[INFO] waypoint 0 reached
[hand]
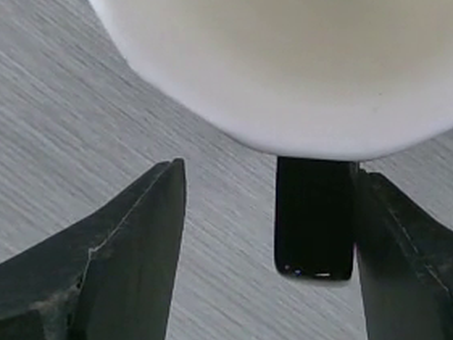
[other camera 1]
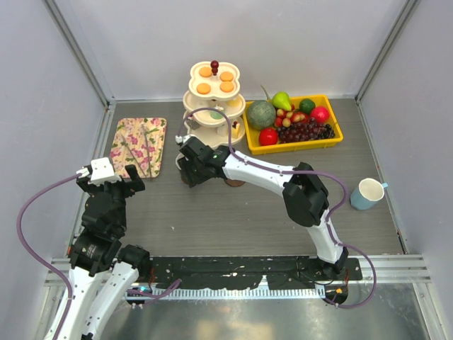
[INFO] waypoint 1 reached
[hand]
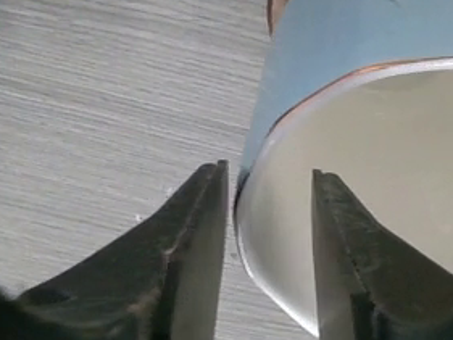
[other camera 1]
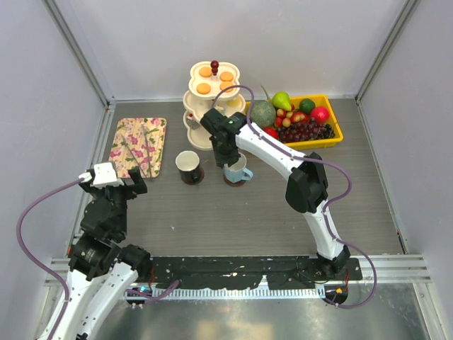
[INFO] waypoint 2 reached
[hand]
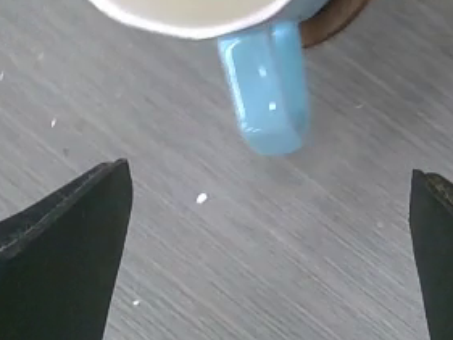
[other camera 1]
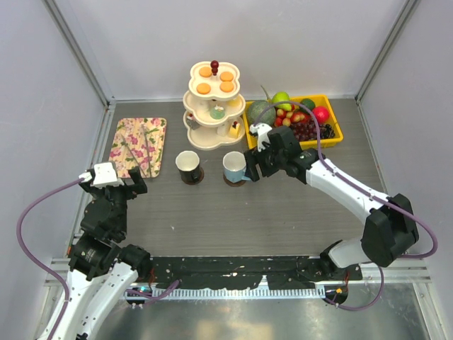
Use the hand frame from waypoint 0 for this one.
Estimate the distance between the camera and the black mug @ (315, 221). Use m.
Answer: Its depth is about 0.135 metres.
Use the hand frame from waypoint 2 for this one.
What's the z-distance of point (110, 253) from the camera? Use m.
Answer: Close to 0.141 metres.
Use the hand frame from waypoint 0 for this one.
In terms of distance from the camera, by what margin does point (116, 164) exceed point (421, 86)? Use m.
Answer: I'd say 0.147 metres.
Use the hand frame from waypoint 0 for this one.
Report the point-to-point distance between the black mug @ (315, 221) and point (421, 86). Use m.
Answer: Somewhere around 0.046 metres.
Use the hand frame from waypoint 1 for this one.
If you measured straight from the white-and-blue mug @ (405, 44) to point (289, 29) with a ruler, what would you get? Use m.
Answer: Around 0.056 metres, point to point.
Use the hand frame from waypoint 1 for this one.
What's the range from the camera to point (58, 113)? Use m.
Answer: Roughly 0.267 metres from the viewpoint.
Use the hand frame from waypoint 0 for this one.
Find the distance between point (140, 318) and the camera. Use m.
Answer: Roughly 0.112 metres.
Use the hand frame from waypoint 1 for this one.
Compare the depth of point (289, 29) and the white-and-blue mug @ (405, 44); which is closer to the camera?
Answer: The white-and-blue mug @ (405, 44), it seems.
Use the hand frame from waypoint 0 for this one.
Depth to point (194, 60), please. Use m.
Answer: Somewhere near 0.100 metres.
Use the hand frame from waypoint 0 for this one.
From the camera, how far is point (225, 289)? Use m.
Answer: It's roughly 0.253 metres from the lens.
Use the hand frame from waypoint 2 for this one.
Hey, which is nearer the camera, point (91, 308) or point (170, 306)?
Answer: Pretty sure it's point (91, 308).
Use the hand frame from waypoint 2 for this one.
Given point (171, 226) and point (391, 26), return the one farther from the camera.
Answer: Probably point (171, 226).
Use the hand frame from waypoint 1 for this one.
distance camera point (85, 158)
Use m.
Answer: The camera is 0.280 metres from point (85, 158).
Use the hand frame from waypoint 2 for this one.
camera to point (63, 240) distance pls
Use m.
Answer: That's 0.110 metres.
